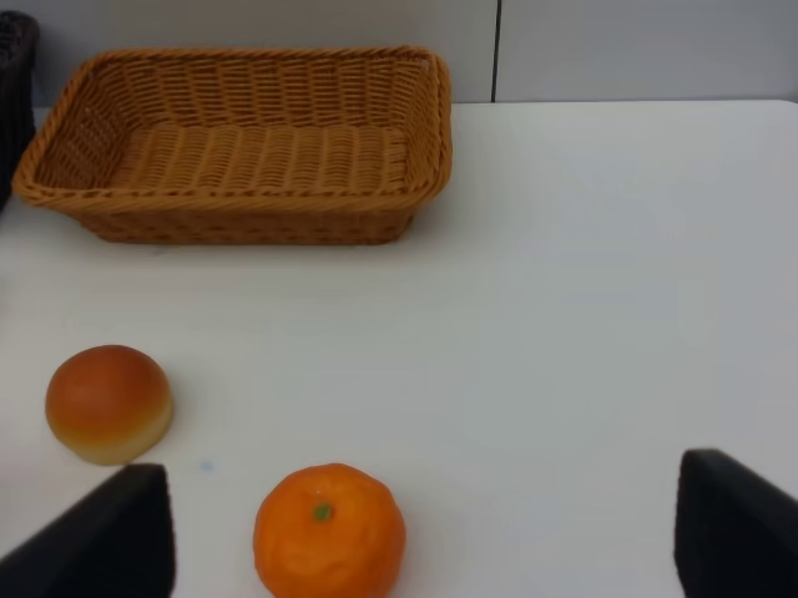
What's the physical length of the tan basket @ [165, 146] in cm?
It's 28.9 cm long.
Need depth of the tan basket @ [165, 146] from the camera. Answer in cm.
It's about 62.0 cm away.
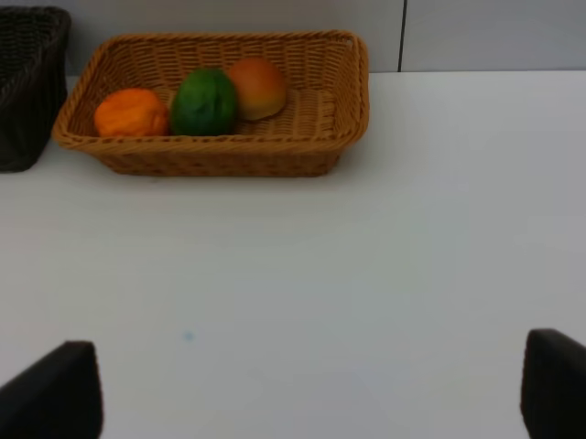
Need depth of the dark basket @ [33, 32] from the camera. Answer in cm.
It's about 61.4 cm away.
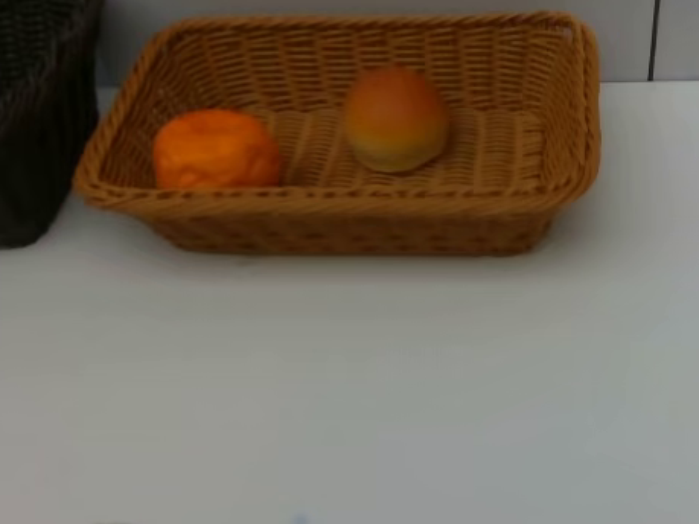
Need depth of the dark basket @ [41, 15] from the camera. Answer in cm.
It's about 61.6 cm away.
